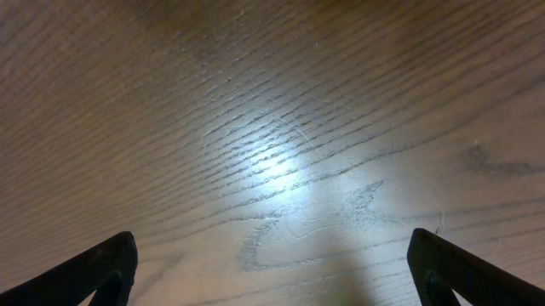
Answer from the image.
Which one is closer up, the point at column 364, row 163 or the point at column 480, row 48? point at column 480, row 48
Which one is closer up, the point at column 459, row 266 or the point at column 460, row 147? point at column 459, row 266
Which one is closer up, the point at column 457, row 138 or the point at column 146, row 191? point at column 457, row 138
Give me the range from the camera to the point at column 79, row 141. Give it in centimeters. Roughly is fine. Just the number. 18
